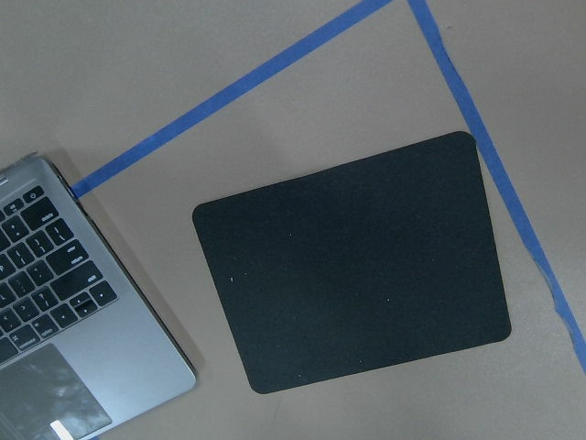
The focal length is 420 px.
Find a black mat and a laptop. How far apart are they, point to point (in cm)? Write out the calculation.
Black mat: pixel (357, 261), depth ≈ 31.4 cm
Laptop: pixel (64, 321), depth ≈ 33.3 cm
Difference across the image ≈ 23.3 cm
Depth difference = 33.3 - 31.4 = 1.9 cm
Total distance = sqrt(difference across the image^2 + depth difference^2) = sqrt(23.3^2 + 1.9^2) = 23.4 cm
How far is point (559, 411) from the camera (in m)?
0.336
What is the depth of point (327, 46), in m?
0.279
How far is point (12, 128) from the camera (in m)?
0.304
